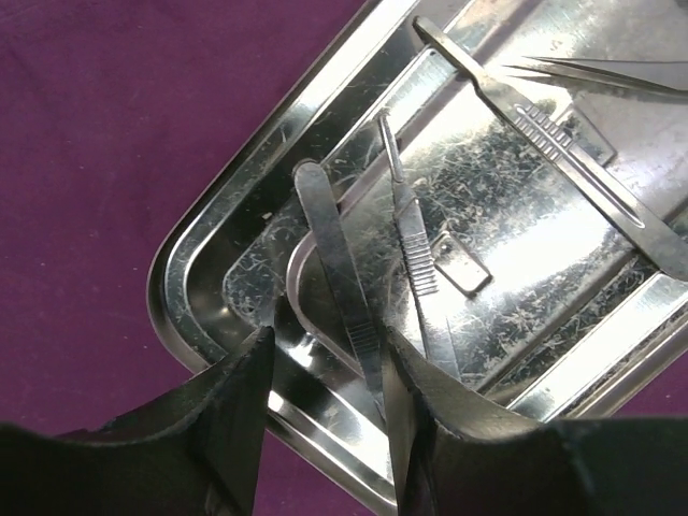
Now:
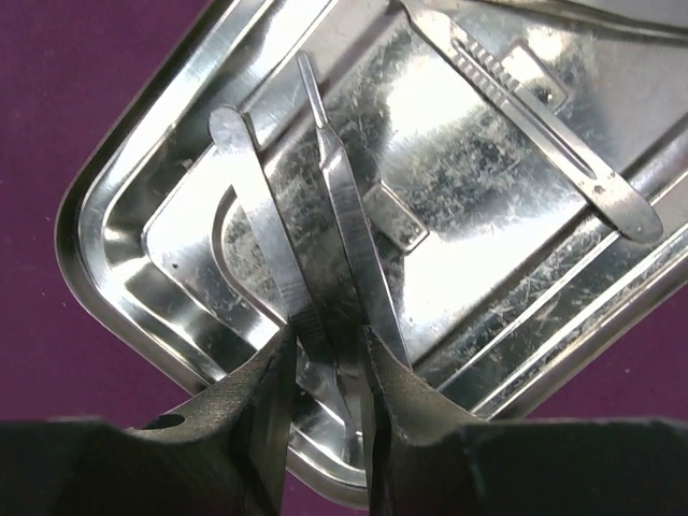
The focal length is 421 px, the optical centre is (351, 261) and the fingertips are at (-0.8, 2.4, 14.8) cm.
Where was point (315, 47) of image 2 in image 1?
[391, 111]
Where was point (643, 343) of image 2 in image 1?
[683, 371]
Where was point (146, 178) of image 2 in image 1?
[229, 230]
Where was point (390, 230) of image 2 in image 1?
[455, 274]
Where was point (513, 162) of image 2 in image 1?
[566, 212]
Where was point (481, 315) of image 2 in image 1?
[534, 349]
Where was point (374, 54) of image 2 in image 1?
[444, 117]
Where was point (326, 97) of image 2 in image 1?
[400, 155]
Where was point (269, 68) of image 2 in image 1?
[349, 131]
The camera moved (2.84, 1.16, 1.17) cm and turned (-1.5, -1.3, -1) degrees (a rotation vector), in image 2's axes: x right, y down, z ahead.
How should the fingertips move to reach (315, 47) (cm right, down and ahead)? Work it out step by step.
In image 1: (391, 111)
Lens distortion: small
Corrected for the turn = (391, 111) rotated by (1.5, 1.3, 1) degrees = (404, 99)
Disparity in x = 404 - 315 = 89 px
Pixels from centre = 404 - 351 = 53 px
Depth = (focal length × move right - pixels from centre × move ahead) / disparity = (421 × 2.84 - 53 × 1.17) / 89 = (1195.64 - 62.01) / 89 = 1133.63 / 89 = 12.7 cm
Right of the camera = (x - centre x) × depth / focal length = (315 - 351) × 12.7 / 421 = -1.1 cm
Down from the camera = (y - centre y) × depth / focal length = (47 - 261) × 12.7 / 421 = -6.5 cm
From the fingertips = (right, down, depth) - fingertips = (-1.1, -6.5, 12.7) - (-0.8, 2.4, 14.8) = (-0.3, -8.9, -2.1) cm
Would the fingertips close on that exact spot? no
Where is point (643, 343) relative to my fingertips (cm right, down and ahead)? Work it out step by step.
In image 1: (683, 371)
Lens distortion: small
Corrected for the turn = (683, 371) rotated by (1.5, 1.3, 1) degrees = (695, 367)
Disparity in x = 695 - 643 = 52 px
Pixels from centre = 695 - 351 = 344 px
Depth = (focal length × move right - pixels from centre × move ahead) / disparity = (421 × 2.84 - 344 × 1.17) / 52 = (1195.64 - 402.48) / 52 = 793.16 / 52 = 15.3 cm
Right of the camera ≈ 10.8 cm
Down from the camera ≈ 3.0 cm
From the fingertips = (right, down, depth) - fingertips = (10.8, 3.0, 15.3) - (-0.8, 2.4, 14.8) = (11.6, 0.6, 0.5) cm
Would the fingertips close on that exact spot? no
